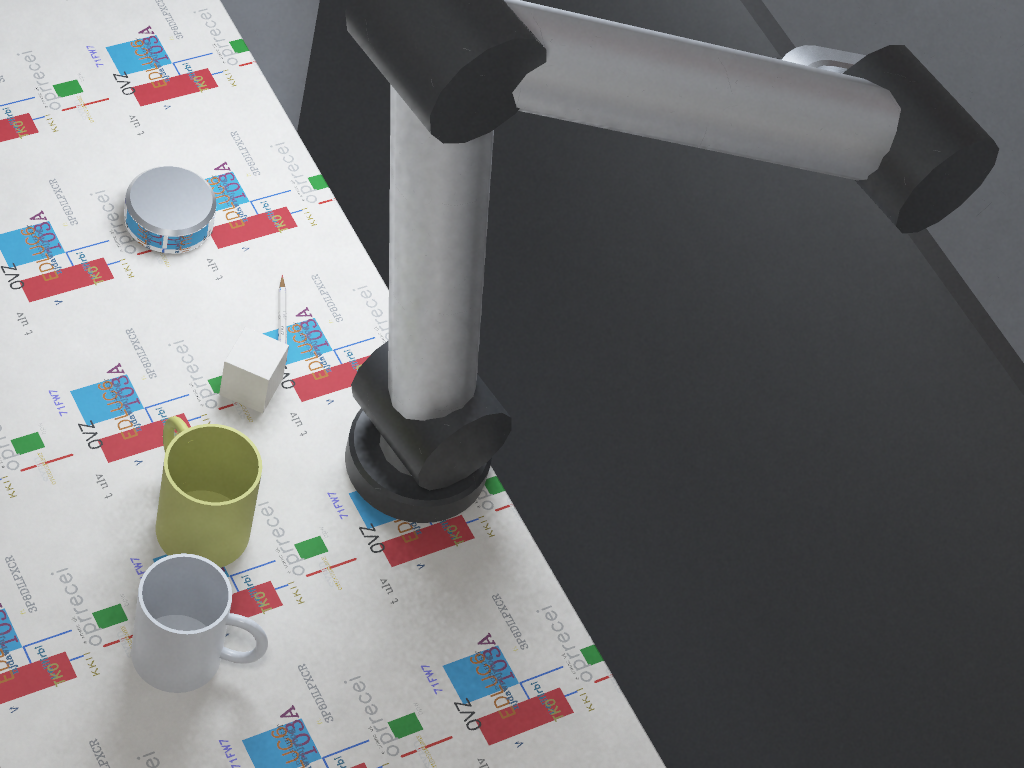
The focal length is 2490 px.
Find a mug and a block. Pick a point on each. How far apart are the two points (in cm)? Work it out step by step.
Mug: pixel (186, 607), depth: about 210.4 cm
Block: pixel (253, 370), depth: about 221.7 cm
Gap across the image: about 20.6 cm
Depth gap = 221.7 - 210.4 = 11.3 cm
Straight-line distance = sqrt(gap across the image^2 + depth gap^2) = sqrt(20.6^2 + 11.3^2) = 23.5 cm
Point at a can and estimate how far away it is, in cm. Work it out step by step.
Pixel: (169, 209)
Opposite edges: (124, 210), (215, 210)
Apparent size = 215 - 124 = 91 px
Actual size: about 8.4 cm
Depth = focal length * actual size / apparent size = 2490 * 8.4 / 91 = 229.8 cm
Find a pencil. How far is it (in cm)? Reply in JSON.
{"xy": [282, 312], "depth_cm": 231.7}
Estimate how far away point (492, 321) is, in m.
3.001
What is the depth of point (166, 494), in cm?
209.2
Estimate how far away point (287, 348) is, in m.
2.239
